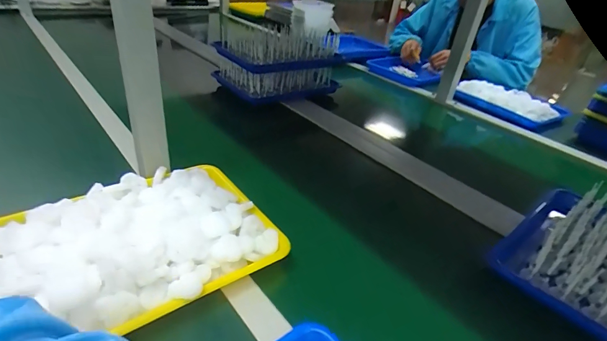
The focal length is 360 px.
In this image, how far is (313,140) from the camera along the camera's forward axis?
997 millimetres

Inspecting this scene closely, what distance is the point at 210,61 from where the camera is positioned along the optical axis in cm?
105.2

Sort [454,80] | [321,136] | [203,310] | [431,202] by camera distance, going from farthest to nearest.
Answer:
[454,80], [321,136], [431,202], [203,310]

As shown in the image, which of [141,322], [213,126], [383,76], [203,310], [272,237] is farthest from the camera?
[383,76]

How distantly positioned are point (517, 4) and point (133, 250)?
1588 mm

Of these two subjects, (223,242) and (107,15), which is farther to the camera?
(107,15)

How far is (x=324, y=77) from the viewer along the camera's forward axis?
1065mm

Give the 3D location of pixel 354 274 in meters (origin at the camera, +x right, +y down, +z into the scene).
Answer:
(0.137, 0.283, 0.963)

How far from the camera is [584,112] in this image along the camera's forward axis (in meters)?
0.966

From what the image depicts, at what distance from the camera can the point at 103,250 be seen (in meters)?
0.391

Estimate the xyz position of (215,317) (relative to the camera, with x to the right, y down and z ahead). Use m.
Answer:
(-0.103, 0.172, 0.416)

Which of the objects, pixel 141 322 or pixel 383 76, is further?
pixel 383 76

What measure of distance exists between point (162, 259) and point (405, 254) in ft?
2.210

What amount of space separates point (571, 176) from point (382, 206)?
657 millimetres

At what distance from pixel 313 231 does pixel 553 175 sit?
0.811 m

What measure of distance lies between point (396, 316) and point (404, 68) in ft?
3.050

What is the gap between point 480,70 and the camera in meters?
1.374

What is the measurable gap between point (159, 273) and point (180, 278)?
0.024 metres

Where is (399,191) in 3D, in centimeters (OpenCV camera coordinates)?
(24.8, 5.5, 92.2)

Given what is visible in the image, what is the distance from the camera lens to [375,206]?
3.101 ft

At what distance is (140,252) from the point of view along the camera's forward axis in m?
0.400

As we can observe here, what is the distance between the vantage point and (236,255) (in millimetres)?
440

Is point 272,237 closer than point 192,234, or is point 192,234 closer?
point 192,234
